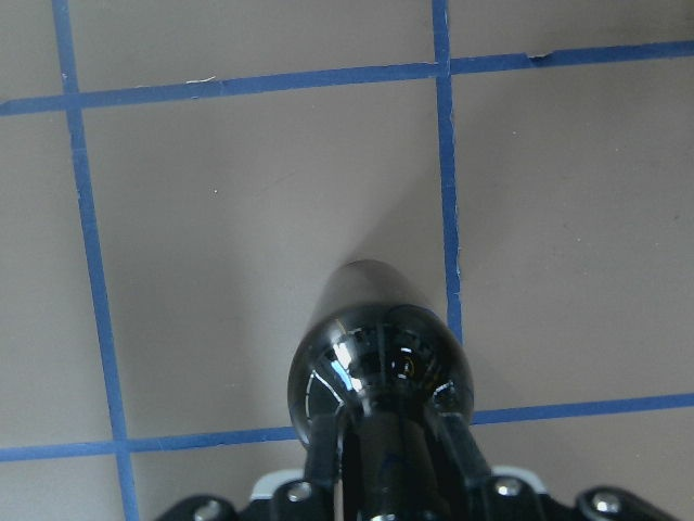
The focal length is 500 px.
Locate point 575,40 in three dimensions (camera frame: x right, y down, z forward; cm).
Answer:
(14.3, -13.9, 32.1)

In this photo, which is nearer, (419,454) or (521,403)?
(419,454)

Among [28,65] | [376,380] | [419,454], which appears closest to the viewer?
[419,454]

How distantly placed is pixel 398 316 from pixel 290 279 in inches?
6.31

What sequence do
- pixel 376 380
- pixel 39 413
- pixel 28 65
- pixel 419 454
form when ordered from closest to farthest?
pixel 419 454
pixel 376 380
pixel 28 65
pixel 39 413

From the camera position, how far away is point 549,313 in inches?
13.59

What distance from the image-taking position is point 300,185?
1.095 ft

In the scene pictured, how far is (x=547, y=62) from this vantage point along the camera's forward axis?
32.3 cm

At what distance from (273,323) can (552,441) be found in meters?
0.215

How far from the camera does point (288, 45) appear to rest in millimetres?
322

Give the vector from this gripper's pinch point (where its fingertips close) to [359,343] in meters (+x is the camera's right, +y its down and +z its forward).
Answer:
(-0.009, -0.028, 0.028)

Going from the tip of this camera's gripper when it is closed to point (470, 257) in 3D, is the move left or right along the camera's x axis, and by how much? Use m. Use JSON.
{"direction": "right", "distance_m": 0.068}

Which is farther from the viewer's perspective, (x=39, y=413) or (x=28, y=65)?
(x=39, y=413)

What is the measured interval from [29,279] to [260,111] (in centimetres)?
19.6

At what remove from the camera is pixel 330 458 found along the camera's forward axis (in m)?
0.128

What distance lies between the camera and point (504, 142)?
0.330 m

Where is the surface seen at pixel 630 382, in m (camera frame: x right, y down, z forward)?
(0.195, 0.088, 0.352)

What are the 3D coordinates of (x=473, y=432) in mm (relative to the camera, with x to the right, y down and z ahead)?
(85, 125, 357)

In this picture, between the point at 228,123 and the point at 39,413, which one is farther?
the point at 39,413

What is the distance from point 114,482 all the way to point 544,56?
41.9 centimetres

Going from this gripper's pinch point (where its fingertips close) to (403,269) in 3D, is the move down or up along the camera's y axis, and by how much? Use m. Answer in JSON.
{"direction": "up", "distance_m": 0.052}

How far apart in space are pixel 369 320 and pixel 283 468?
21.8 cm

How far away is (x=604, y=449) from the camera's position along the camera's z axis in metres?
0.359

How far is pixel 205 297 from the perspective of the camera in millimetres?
344

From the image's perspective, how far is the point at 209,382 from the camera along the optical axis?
35.2 centimetres

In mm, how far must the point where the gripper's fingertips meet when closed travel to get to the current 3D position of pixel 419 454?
28

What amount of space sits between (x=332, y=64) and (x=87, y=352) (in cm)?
25.8
